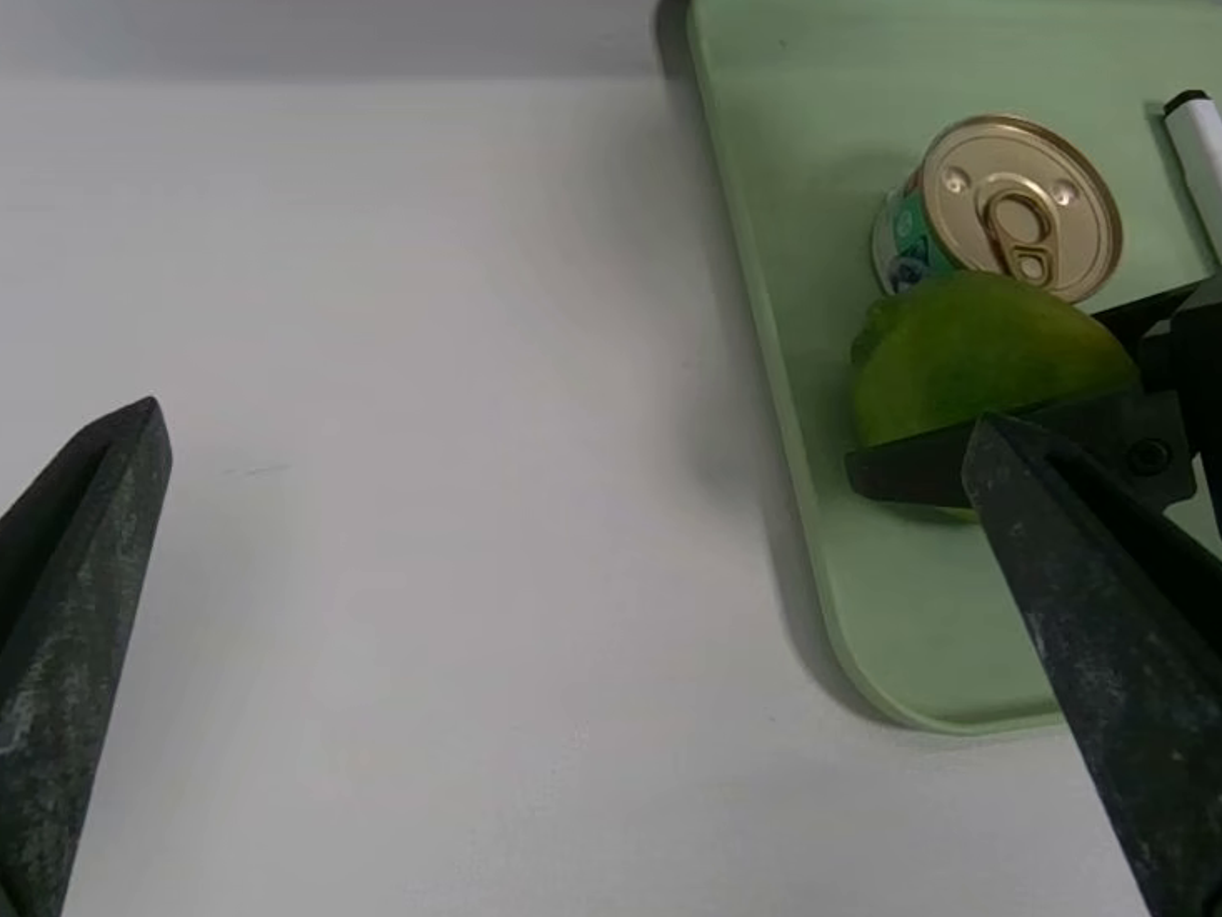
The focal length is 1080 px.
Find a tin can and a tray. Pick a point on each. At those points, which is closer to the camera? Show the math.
Tin can: pixel (1004, 205), depth ≈ 32.0 cm
Tray: pixel (862, 47), depth ≈ 37.9 cm
Comparison: 32.0 < 37.9
Answer: tin can
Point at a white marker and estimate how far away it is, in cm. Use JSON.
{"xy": [1219, 180], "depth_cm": 37.1}
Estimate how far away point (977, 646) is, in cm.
30.6
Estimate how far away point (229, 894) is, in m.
0.249
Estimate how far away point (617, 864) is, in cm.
26.8
